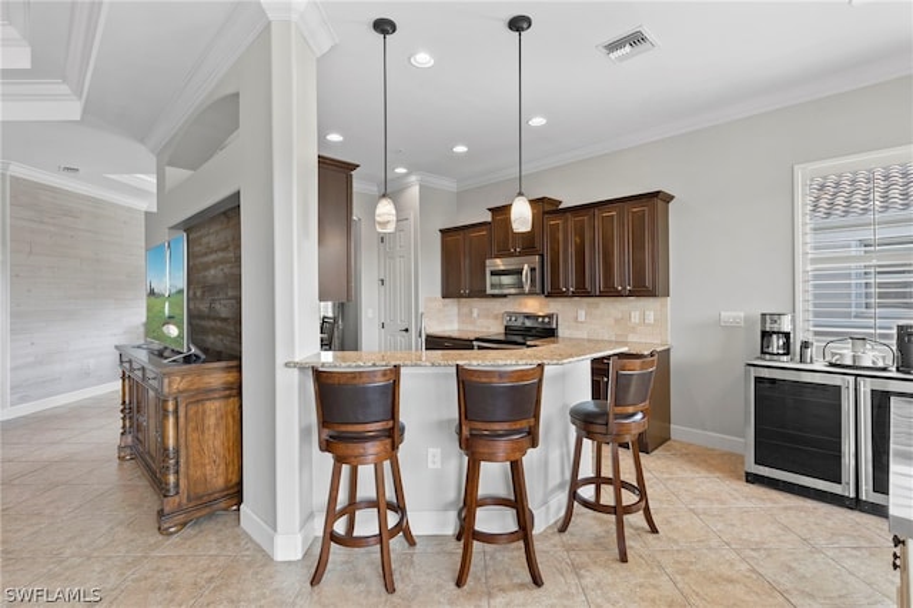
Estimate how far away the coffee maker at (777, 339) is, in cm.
340.6
